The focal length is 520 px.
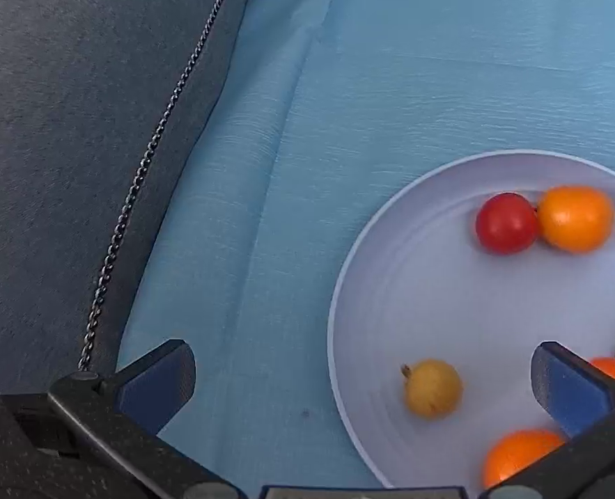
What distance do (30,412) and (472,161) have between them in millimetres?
229

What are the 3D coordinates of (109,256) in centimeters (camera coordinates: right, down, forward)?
(-10.4, 0.4, 25.8)

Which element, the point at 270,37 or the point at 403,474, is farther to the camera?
the point at 270,37

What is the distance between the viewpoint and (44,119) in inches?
8.22

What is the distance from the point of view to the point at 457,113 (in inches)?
11.64

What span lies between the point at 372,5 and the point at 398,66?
0.225 feet

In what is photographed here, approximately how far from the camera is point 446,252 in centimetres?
25.0

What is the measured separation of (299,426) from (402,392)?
1.98 inches

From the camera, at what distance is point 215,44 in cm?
34.5

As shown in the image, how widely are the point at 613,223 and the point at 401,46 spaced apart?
0.182 m

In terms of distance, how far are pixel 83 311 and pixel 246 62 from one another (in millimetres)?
204

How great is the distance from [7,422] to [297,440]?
0.170 m

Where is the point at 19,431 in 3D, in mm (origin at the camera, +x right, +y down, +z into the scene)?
(-50, 31, 75)

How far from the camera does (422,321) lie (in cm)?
23.9

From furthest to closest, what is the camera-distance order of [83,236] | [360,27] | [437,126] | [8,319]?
1. [360,27]
2. [437,126]
3. [83,236]
4. [8,319]

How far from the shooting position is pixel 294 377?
0.243 metres

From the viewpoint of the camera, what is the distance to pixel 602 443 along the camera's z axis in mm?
68

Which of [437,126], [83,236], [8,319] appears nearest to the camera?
[8,319]

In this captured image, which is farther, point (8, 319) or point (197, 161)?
point (197, 161)

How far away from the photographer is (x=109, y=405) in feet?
0.288

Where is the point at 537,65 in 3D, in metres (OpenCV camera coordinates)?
(0.150, -0.121, 0.303)

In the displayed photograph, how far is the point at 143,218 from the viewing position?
0.916 ft

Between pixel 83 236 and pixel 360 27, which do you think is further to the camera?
pixel 360 27
